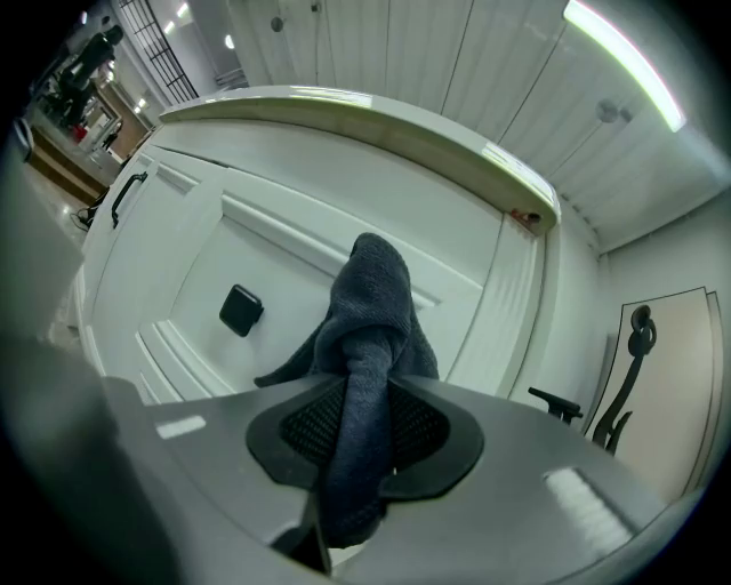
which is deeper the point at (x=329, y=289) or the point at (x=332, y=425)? The point at (x=329, y=289)
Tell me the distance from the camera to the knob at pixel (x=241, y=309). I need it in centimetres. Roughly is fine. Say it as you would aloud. Ten centimetres
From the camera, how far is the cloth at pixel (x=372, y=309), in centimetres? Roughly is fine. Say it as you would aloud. Ten centimetres
